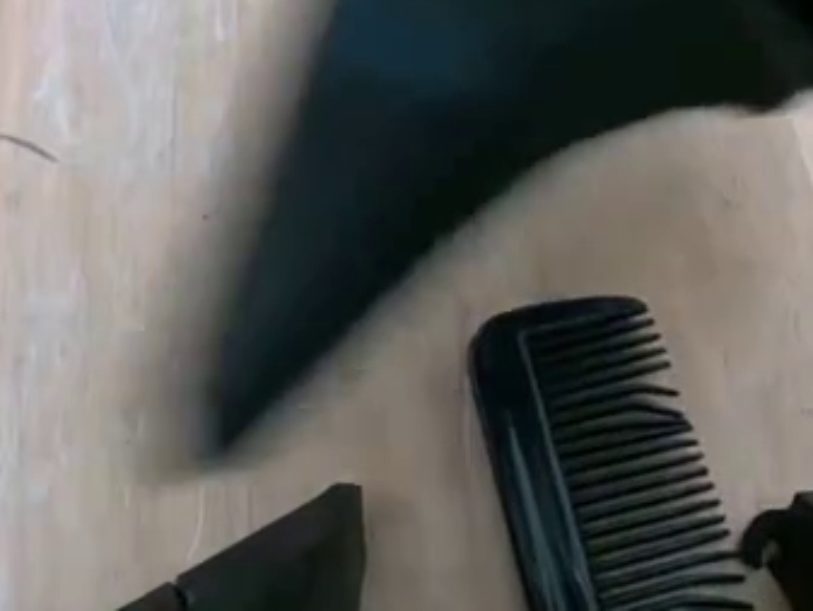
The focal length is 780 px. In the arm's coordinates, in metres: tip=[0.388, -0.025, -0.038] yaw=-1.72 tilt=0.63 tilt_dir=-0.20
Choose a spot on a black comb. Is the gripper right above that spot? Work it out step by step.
Black comb: pixel (626, 575)
Going straight down, the gripper lands at: (572, 515)
Error right in the image ≈ 0.007 m
Error up in the image ≈ -0.008 m
Image right, in the arm's axes = (cos(yaw), sin(yaw)) = (cos(-1.72), sin(-1.72)) = (-0.149, -0.989)
Image up, in the arm's axes = (-sin(yaw), cos(yaw)) = (0.989, -0.149)
Move = error right · image right + error up · image up = 0.007 · (-0.149, -0.989) + (-0.008) · (0.989, -0.149) = (-0.009, -0.006) m
Target = tip + move = (0.388, -0.025) + (-0.009, -0.006) = (0.379, -0.031) m
Length of the move = √((-0.009)² + (-0.006)²) = 0.011 m
Lined up (within 0.02 m)? 0.011 < 0.02, so yes
